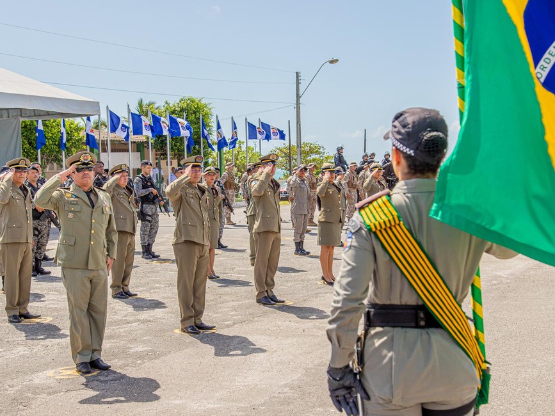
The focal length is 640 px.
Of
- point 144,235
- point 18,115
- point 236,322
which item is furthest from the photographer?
point 18,115

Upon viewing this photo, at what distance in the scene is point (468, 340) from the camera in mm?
2746

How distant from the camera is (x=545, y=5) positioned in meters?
2.70

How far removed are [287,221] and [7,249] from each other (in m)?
16.3

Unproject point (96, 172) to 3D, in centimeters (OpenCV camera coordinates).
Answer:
(-339, -66, 1196)

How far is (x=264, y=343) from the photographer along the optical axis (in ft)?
23.1

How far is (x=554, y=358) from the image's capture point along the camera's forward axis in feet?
20.1

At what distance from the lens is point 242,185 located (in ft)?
70.8

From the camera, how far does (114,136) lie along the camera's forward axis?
105 feet

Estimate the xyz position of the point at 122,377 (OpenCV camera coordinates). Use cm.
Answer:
(-145, 158, 597)

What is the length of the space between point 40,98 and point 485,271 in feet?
49.5

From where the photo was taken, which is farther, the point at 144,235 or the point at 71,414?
the point at 144,235

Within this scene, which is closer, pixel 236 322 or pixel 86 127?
pixel 236 322

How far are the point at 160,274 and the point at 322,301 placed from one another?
3.79 m

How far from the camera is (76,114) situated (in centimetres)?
2214

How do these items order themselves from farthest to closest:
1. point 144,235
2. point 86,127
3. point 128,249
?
1. point 86,127
2. point 144,235
3. point 128,249

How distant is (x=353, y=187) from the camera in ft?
68.6

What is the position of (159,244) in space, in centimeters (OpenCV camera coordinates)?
(-305, 95, 1648)

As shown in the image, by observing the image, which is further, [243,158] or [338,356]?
[243,158]

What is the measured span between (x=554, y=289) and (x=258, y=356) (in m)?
5.31

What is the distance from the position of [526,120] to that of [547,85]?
0.19 m

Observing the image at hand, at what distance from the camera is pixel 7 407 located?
520cm

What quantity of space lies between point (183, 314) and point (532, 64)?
569 centimetres
